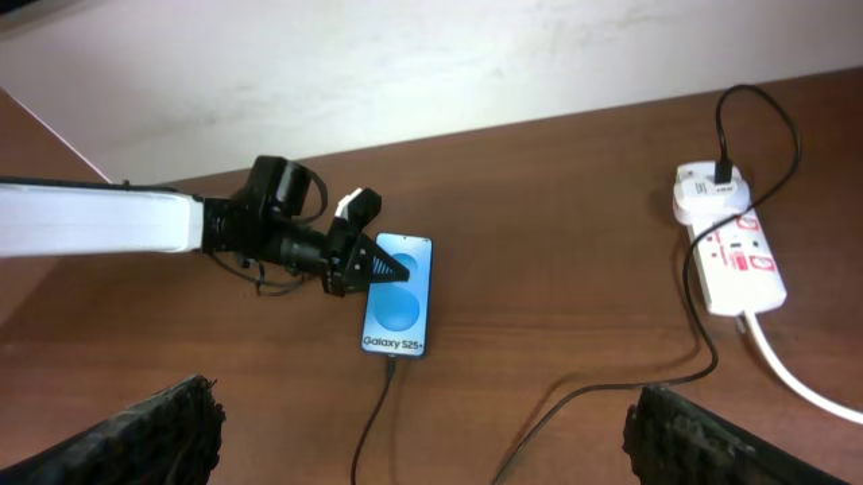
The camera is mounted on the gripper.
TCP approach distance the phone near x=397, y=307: 14.5 inches
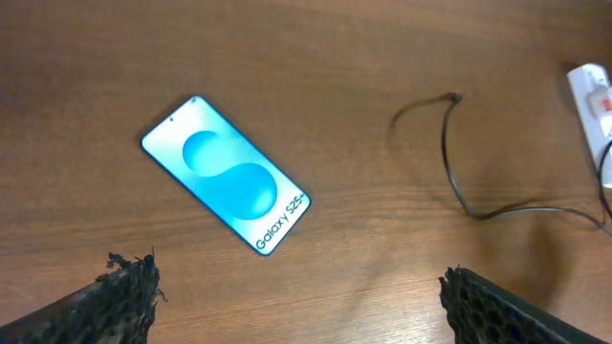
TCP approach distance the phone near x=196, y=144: 8.0 inches
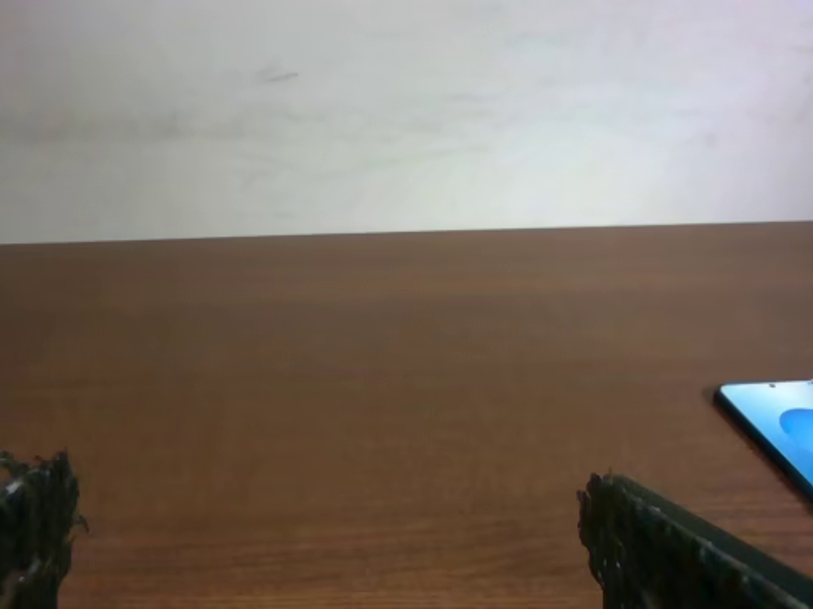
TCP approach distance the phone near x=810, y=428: 7.7 inches
